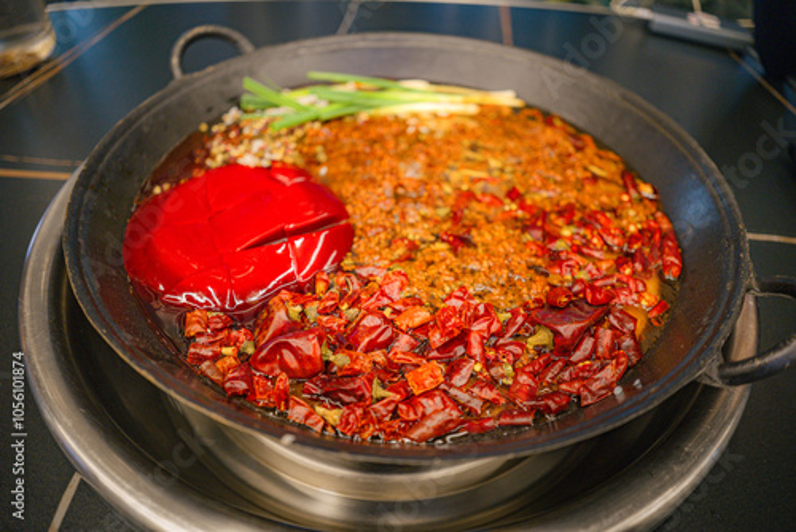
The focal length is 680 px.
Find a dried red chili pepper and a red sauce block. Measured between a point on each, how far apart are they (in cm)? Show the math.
Dried red chili pepper: at (569, 322), depth: about 35.6 cm
Red sauce block: at (236, 238), depth: about 38.1 cm
Offset across the image: about 18.6 cm
Depth offset = 38.1 - 35.6 = 2.5 cm
Total distance = sqrt(offset across the image^2 + depth offset^2) = sqrt(18.6^2 + 2.5^2) = 18.8 cm
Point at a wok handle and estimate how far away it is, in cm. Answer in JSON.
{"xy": [202, 34], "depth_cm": 46.3}
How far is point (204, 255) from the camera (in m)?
0.373
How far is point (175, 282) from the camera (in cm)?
36.4
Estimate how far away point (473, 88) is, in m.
0.523
